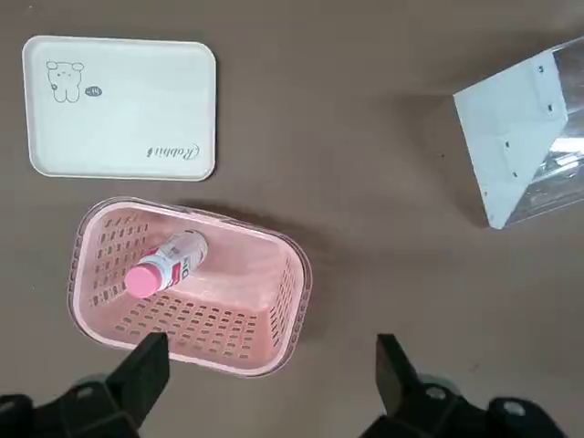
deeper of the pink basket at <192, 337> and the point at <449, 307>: point at <449, 307>
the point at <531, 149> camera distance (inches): 17.5
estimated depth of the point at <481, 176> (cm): 58.8
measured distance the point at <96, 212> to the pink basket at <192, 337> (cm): 21.8
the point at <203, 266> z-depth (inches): 24.1
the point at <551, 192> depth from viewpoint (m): 0.571
